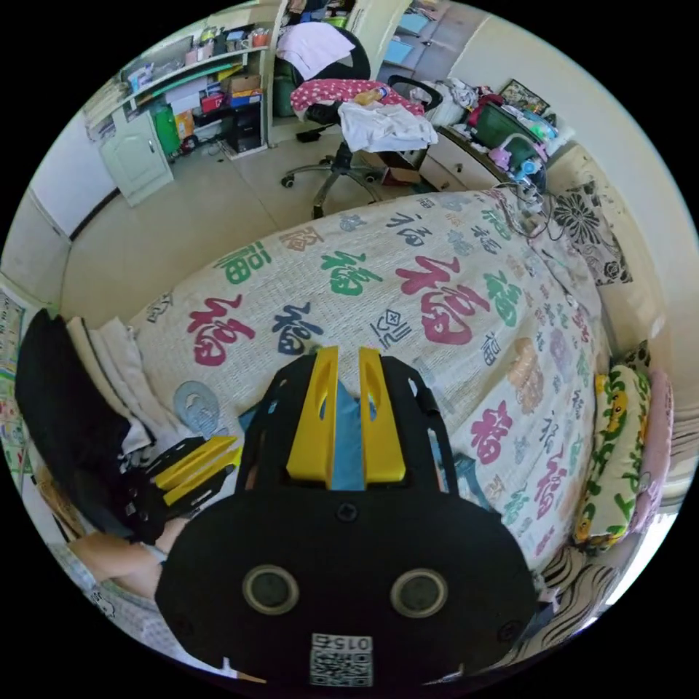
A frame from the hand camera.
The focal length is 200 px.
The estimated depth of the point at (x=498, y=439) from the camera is 369mm.
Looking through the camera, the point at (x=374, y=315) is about 377mm away.
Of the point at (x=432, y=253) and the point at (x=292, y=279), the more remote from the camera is the point at (x=432, y=253).
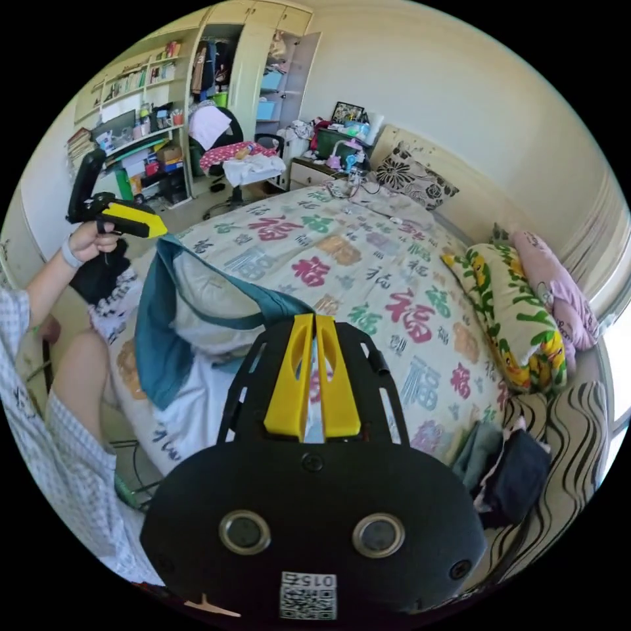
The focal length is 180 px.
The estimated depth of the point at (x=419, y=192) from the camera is 1209mm.
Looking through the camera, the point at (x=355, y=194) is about 1183mm away.
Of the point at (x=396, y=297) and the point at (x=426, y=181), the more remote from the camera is the point at (x=426, y=181).
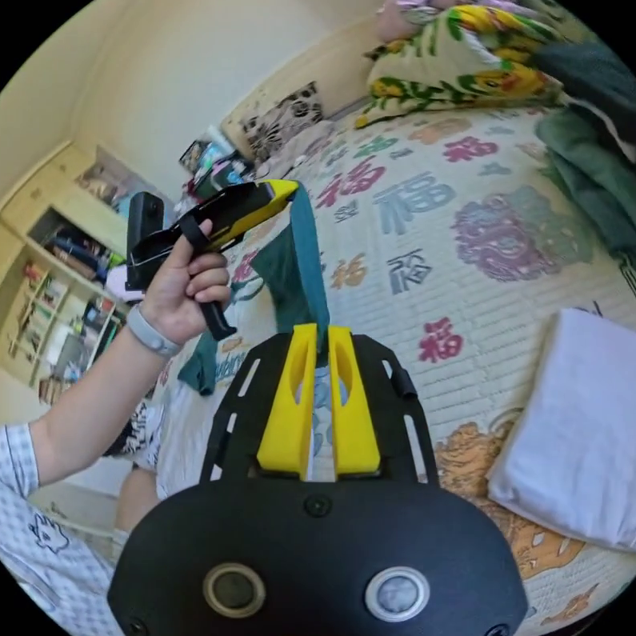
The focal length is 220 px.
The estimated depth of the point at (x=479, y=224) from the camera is 273mm.
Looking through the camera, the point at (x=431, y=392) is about 215mm away.
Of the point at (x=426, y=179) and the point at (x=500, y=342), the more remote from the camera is the point at (x=426, y=179).
